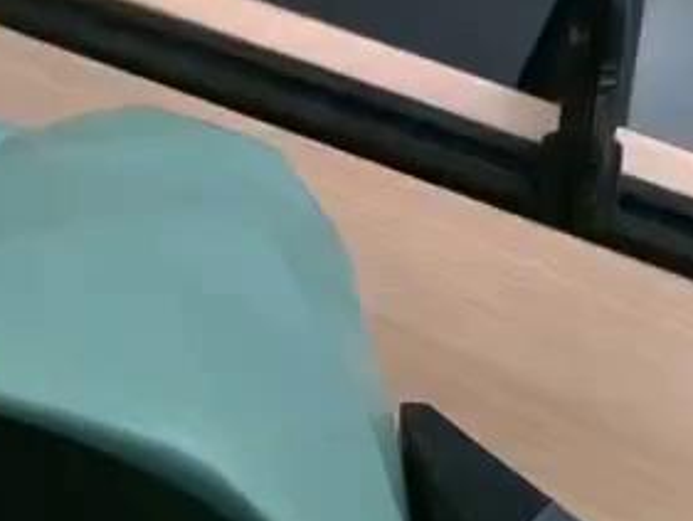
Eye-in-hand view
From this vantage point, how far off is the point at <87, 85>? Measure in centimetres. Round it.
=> 24 centimetres.
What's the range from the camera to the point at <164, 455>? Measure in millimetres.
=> 62 millimetres.
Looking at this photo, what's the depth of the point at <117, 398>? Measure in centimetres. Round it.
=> 6 centimetres.
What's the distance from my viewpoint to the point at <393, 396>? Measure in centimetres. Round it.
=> 22 centimetres.
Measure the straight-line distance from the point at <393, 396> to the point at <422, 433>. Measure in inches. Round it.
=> 5 inches.
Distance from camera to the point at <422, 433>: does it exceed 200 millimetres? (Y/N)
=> N.
